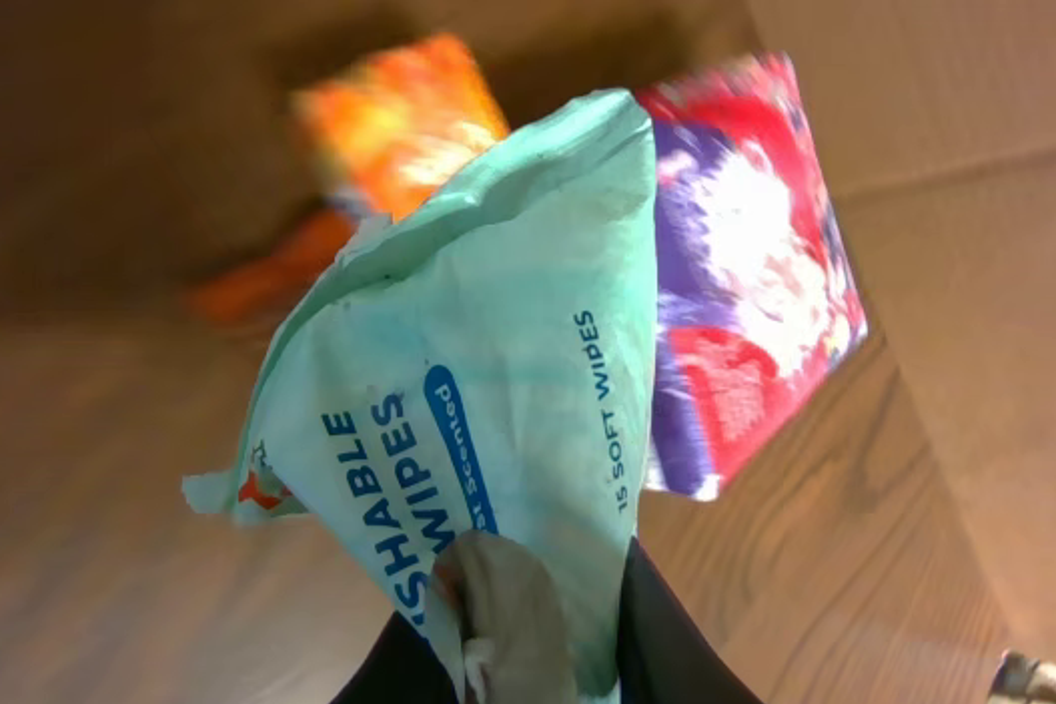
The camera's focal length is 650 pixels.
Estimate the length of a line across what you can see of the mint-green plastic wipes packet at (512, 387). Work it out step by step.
True span ~ 4.8 cm
Endpoints: (262, 369), (649, 398)
Apparent span = sqrt((649 - 262)**2 + (398 - 369)**2) = 388 px
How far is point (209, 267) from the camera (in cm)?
18.4
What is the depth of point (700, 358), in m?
0.21
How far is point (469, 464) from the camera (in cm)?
7.1
